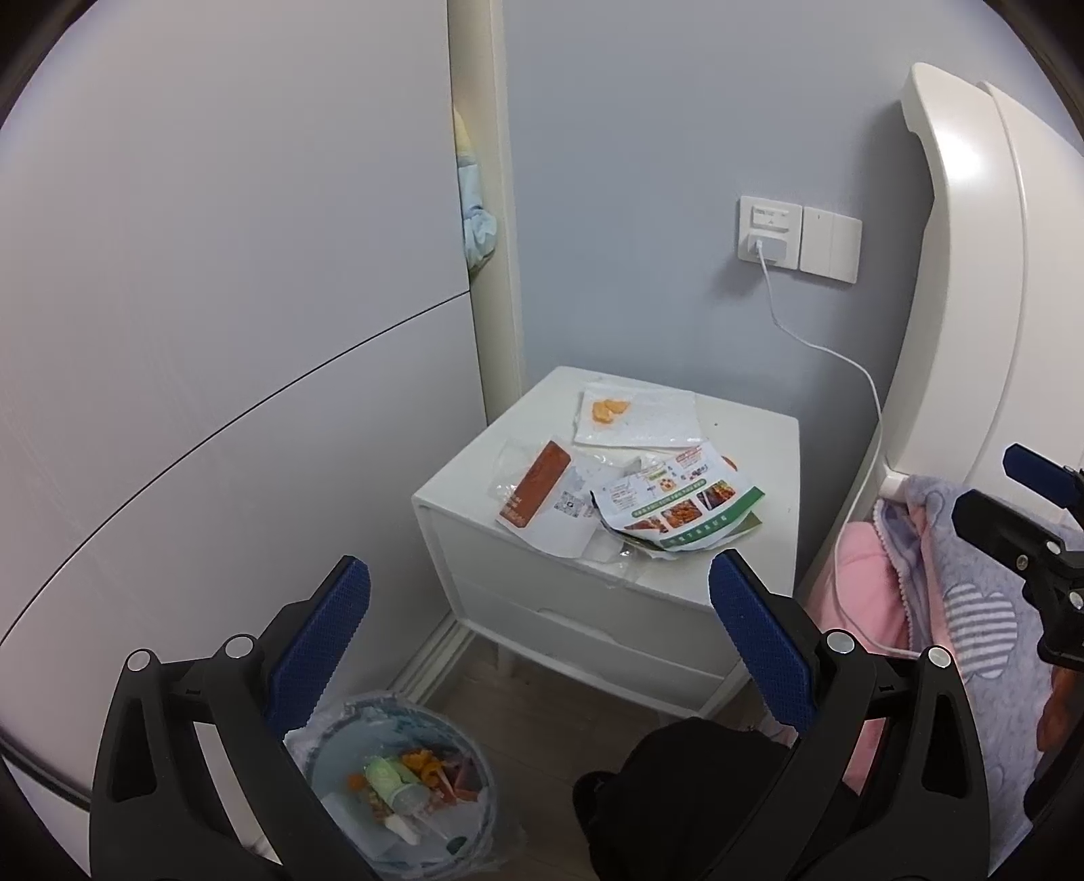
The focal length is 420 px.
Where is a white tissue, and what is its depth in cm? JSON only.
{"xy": [644, 417], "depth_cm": 47.6}
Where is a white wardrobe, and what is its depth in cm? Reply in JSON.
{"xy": [203, 340], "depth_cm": 26.7}
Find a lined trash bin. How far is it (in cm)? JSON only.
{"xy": [399, 778], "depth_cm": 36.8}
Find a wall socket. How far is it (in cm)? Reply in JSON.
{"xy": [769, 230], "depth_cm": 41.9}
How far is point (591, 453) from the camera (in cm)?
45.1
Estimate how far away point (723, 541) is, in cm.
34.0
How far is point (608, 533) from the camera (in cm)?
35.9
